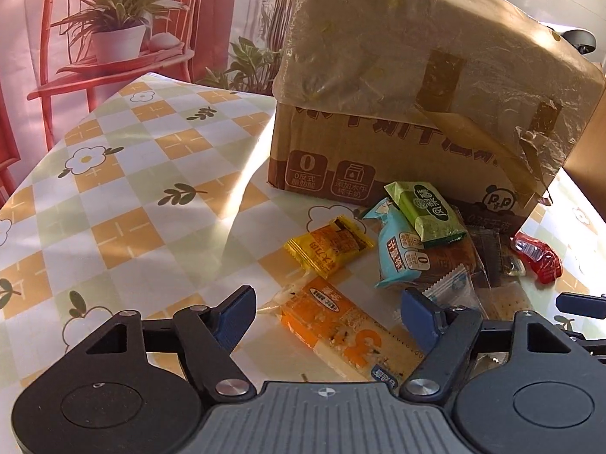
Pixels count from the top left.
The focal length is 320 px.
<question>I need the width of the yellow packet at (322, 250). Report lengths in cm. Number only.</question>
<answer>3.8</answer>
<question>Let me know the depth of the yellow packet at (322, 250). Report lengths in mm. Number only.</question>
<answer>258</answer>
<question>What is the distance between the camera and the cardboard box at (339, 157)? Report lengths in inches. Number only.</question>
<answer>11.2</answer>
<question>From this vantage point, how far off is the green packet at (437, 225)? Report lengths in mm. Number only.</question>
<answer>243</answer>
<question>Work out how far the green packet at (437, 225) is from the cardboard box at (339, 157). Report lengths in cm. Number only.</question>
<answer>10.5</answer>
